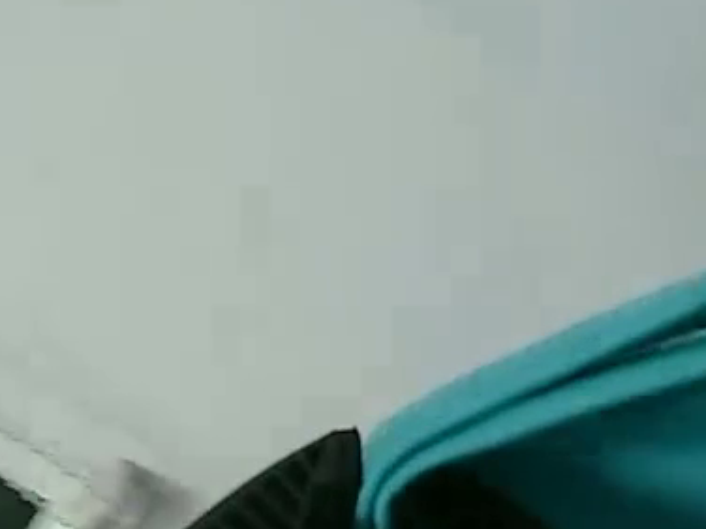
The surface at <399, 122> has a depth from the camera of 45 centimetres.
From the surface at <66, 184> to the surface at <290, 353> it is 16 centimetres.
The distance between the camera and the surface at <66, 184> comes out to 49 centimetres.
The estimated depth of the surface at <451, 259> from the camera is 50 centimetres.
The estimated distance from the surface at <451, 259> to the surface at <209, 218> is 14 centimetres.
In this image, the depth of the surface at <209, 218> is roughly 49 centimetres.
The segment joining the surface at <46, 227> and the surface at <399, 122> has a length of 21 centimetres.
